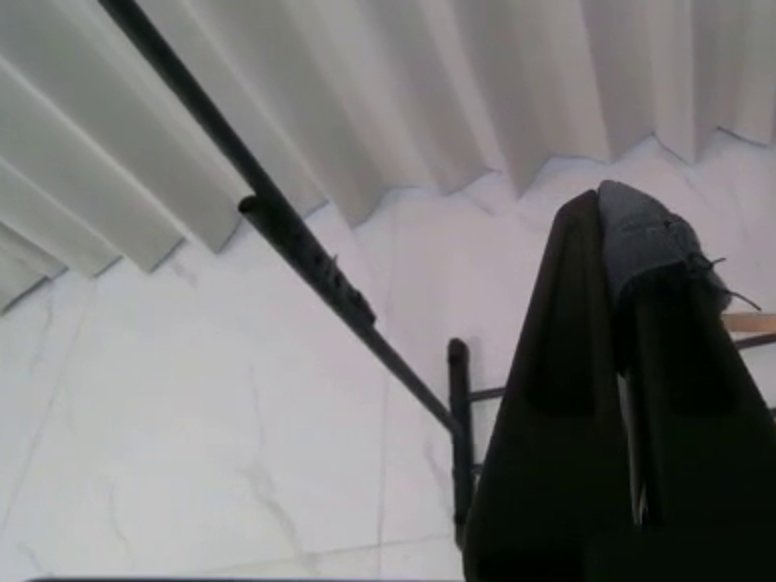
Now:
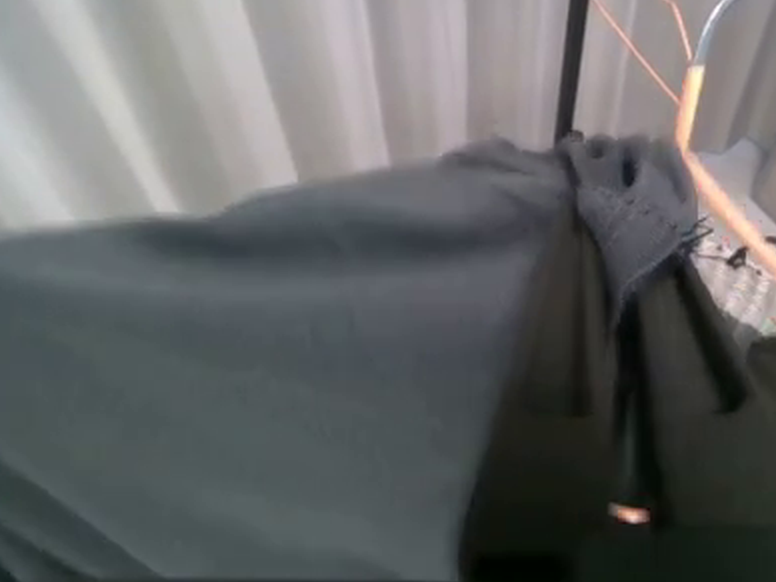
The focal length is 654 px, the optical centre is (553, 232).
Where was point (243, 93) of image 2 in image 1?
[553, 4]
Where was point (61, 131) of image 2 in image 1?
[396, 45]
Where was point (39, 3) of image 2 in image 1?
out of view
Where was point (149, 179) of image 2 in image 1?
[465, 91]
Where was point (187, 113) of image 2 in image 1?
[501, 26]
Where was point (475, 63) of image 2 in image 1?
out of view
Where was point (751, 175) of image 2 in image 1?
out of view
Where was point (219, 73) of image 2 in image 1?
out of view
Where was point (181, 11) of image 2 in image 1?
out of view
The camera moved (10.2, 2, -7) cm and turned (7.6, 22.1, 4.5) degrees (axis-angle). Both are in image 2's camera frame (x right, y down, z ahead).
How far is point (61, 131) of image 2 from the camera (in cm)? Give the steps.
In image 1: (396, 45)
Lens distortion: too large to triangulate
Depth by eye ≈ 115.1 cm
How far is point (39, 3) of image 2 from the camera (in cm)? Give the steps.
In image 1: out of view, so can't triangulate
Depth by eye ≈ 100.3 cm
